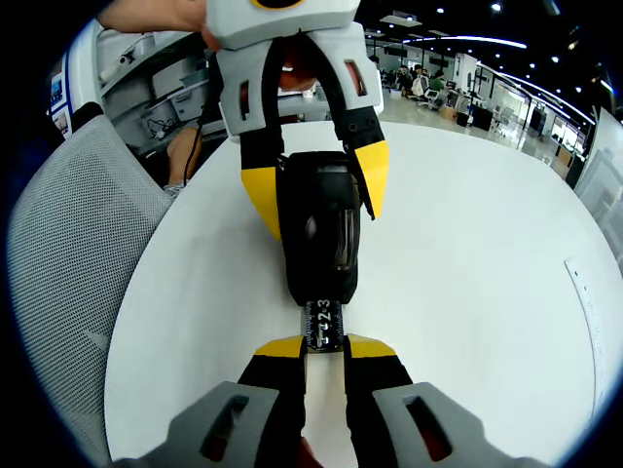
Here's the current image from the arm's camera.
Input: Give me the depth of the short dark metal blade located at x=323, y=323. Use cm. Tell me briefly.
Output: 11.6 cm, roughly.
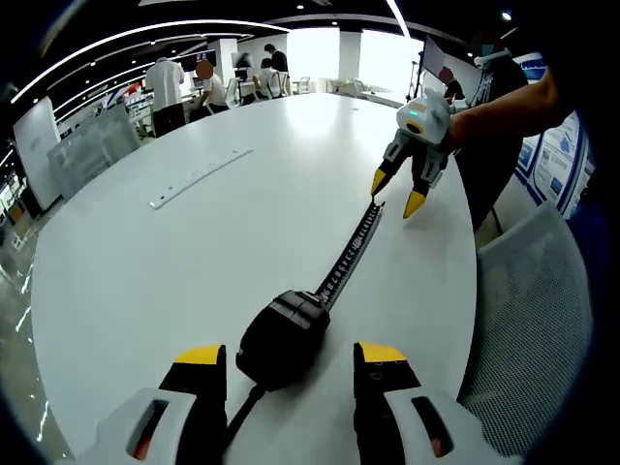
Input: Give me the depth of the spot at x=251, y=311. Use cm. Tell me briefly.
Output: 21.5 cm, roughly.
